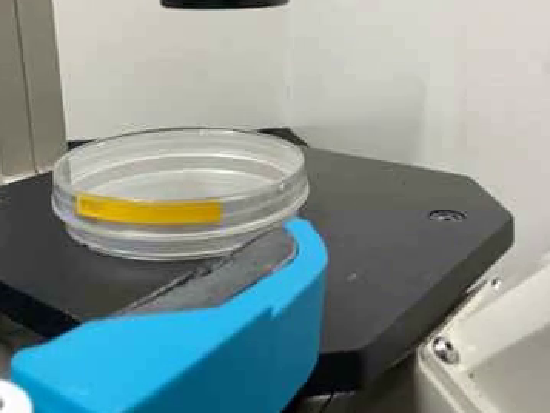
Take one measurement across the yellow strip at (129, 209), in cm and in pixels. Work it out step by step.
True size ≈ 4.7 cm
Endpoints: (74, 207), (222, 214)
Apparent size = sqrt((222 - 74)^2 + (214 - 207)^2) = 148 px
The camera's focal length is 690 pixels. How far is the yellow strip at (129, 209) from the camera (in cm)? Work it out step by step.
Distance = focal length * true size / apparent size = 690 * 4.7 / 148 = 21.9 cm
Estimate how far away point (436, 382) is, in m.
0.180
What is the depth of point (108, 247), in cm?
21.7
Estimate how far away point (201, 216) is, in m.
0.208
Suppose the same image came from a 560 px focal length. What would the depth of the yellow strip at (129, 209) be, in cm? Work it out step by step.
Distance = focal length * true size / apparent size = 560 * 4.7 / 148 = 17.8 cm
